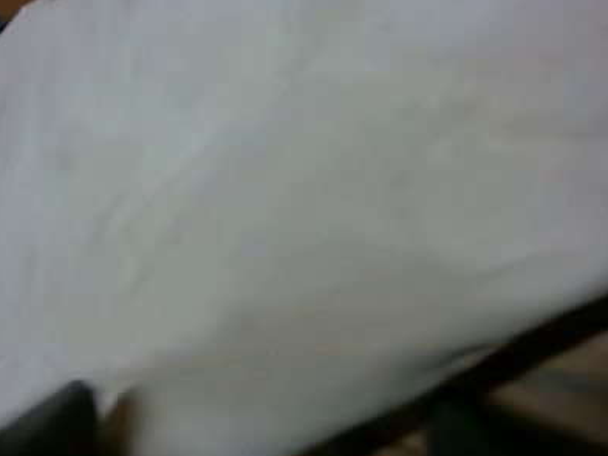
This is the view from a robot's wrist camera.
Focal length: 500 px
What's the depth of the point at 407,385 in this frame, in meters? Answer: 0.104 meters
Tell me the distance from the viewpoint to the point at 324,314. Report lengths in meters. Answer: 0.120 meters
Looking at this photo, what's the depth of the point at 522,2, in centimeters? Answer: 13.2 centimeters
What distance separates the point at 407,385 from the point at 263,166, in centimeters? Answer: 8.2 centimeters
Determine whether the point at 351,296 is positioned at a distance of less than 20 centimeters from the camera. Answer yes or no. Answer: Yes
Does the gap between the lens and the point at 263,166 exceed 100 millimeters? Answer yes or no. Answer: Yes
